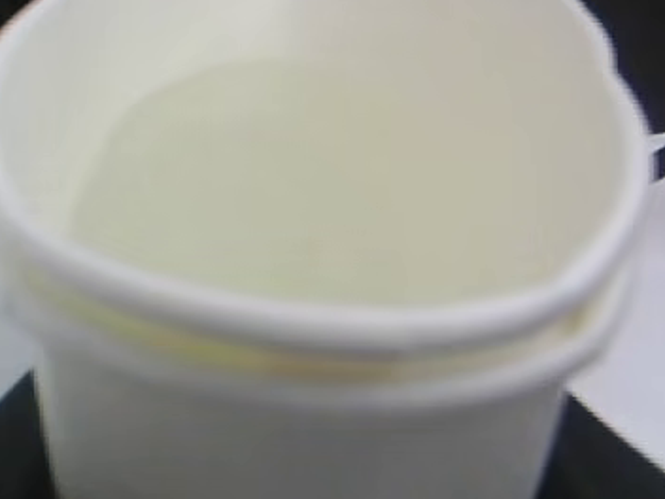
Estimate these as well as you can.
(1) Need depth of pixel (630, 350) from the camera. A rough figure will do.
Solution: 25 centimetres
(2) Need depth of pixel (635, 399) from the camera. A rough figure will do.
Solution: 24 centimetres
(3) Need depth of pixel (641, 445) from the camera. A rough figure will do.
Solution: 23 centimetres
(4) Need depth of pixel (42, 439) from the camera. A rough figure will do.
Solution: 9 centimetres
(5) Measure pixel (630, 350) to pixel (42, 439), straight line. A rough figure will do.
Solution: 19 centimetres
